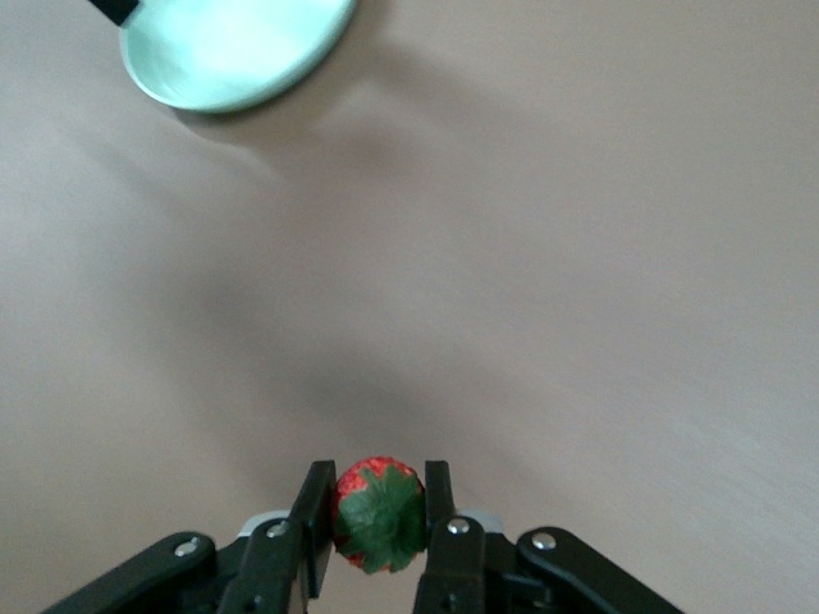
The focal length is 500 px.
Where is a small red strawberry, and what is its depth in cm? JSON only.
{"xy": [379, 525], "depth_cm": 13.5}
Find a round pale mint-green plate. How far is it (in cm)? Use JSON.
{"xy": [206, 56], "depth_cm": 35.7}
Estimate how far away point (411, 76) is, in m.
0.31
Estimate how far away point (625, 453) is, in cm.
22.0
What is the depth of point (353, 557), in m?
0.14
